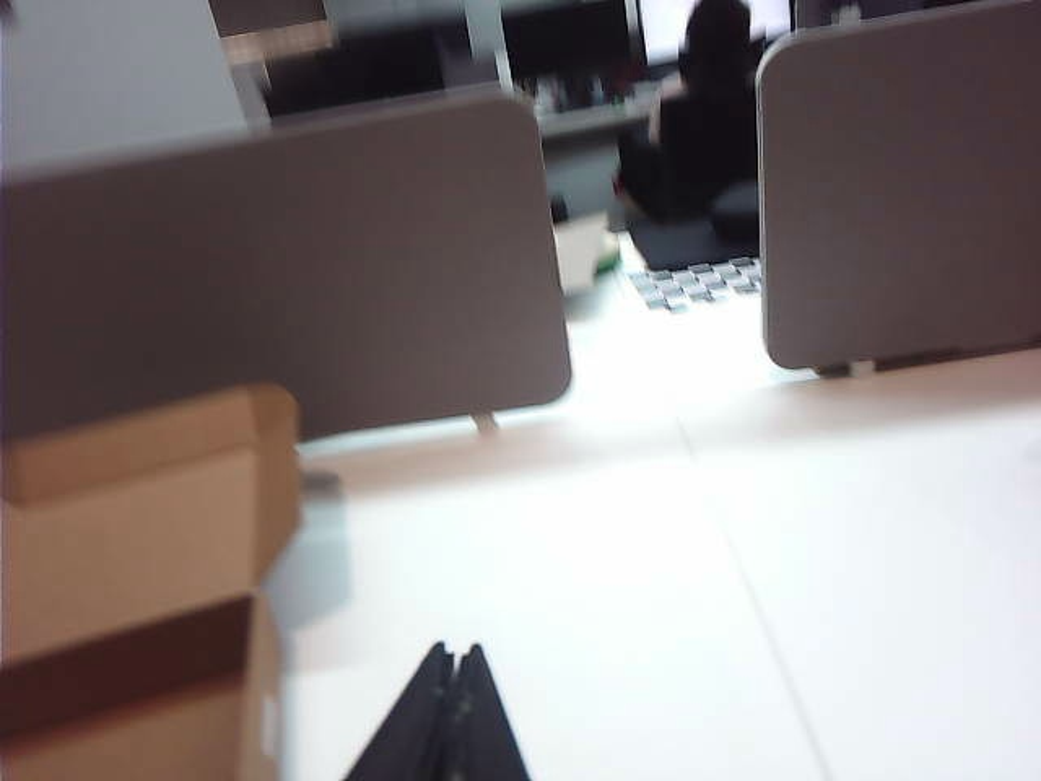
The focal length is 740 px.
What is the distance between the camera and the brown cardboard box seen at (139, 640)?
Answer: 49.9 cm
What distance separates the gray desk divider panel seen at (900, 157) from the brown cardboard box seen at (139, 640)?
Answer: 73.1 cm
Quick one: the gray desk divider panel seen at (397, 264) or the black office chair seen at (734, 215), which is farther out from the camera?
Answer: The black office chair
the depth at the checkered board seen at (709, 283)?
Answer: 110.7 cm
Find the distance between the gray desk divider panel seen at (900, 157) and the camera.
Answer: 67.6 cm
